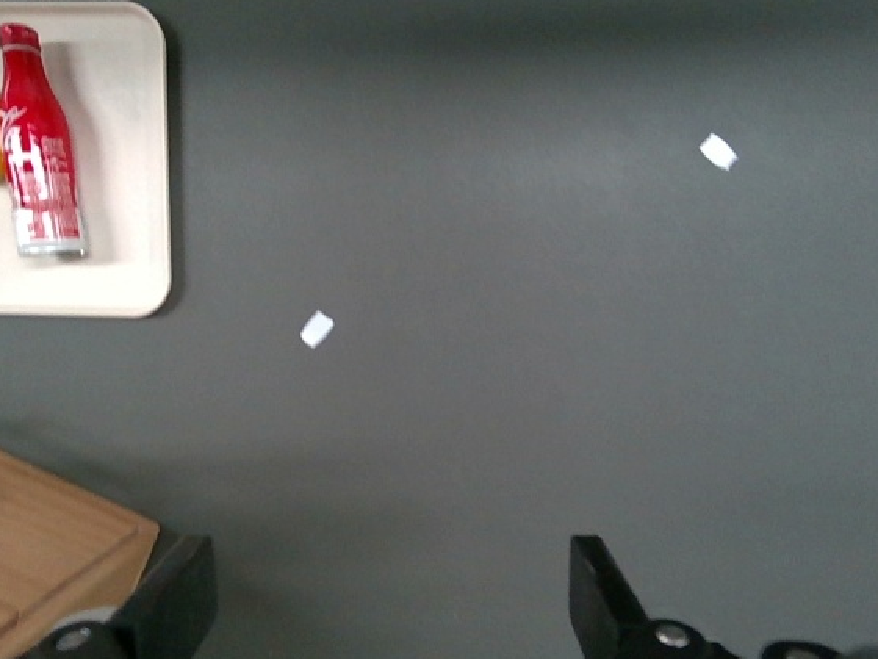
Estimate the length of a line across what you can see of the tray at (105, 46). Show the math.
Real size ≈ 27.3 cm
Edges: (43, 2), (43, 313)
Size in the image = 313 - 2 = 311 px
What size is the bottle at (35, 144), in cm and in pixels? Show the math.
Real size ≈ 18.8 cm
Edges: (15, 23), (53, 252)
Size in the image = sqrt((53 - 15)^2 + (252 - 23)^2) = 232 px
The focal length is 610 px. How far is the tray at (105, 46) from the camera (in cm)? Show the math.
Distance from the camera = focal length * real size / size in the image = 610 * 27.3 / 311 = 53.5 cm
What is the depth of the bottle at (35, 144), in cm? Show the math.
Distance from the camera = focal length * real size / size in the image = 610 * 18.8 / 232 = 49.4 cm
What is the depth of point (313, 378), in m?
0.54
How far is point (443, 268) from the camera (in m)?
0.53
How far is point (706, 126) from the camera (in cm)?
51.4
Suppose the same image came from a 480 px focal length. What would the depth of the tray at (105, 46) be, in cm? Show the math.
Distance from the camera = focal length * real size / size in the image = 480 * 27.3 / 311 = 42.1 cm
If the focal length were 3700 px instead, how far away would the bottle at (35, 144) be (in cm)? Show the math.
Distance from the camera = focal length * real size / size in the image = 3700 * 18.8 / 232 = 299.8 cm
